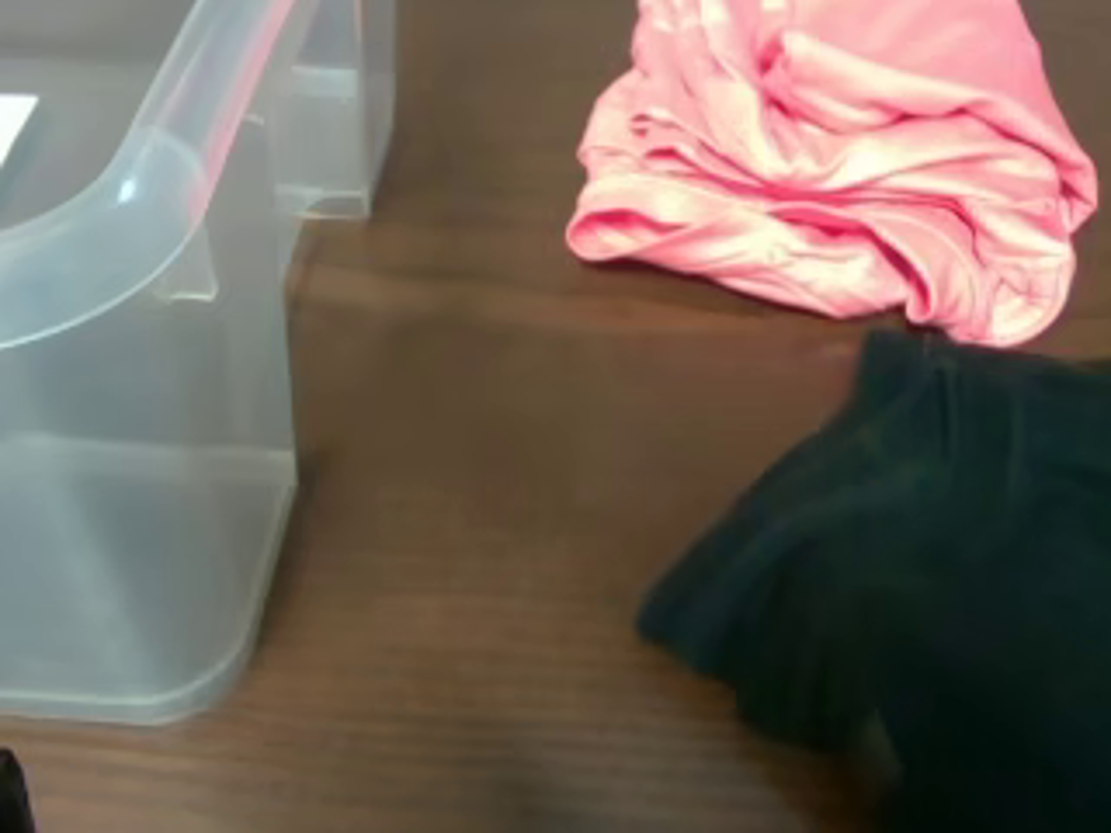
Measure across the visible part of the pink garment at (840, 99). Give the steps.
Actual size ~ 14.5 cm
Edges: (632, 51), (1085, 156)
Size in pixels = sqrt((1085 - 632)**2 + (156 - 51)**2) = 465 px
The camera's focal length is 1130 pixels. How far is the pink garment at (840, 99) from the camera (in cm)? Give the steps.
Depth = focal length * actual size / size in pixels = 1130 * 14.5 / 465 = 35.2 cm
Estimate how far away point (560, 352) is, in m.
0.311
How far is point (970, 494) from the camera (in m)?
0.247
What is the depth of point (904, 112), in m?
0.330
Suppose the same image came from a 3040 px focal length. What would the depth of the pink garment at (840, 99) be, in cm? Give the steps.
Depth = focal length * actual size / size in pixels = 3040 * 14.5 / 465 = 94.8 cm
